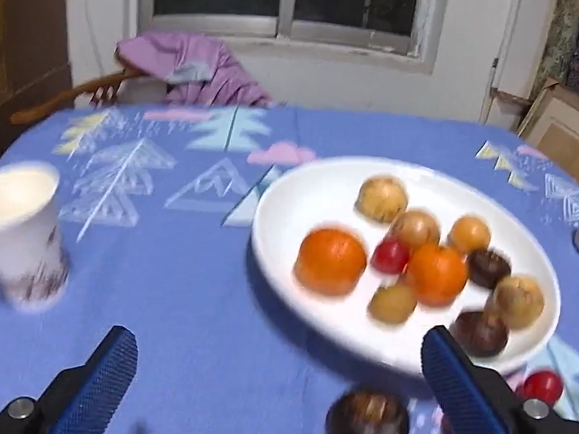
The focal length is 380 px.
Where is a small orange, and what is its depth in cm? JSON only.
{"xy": [332, 260], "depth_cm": 23.8}
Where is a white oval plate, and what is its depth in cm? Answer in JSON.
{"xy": [319, 192], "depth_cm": 34.5}
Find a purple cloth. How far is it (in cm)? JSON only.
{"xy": [200, 71], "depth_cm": 96.4}
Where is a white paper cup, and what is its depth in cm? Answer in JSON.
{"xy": [7, 209], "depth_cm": 21.7}
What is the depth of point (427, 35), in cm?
128.0
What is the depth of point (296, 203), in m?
0.325
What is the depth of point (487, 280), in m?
0.267
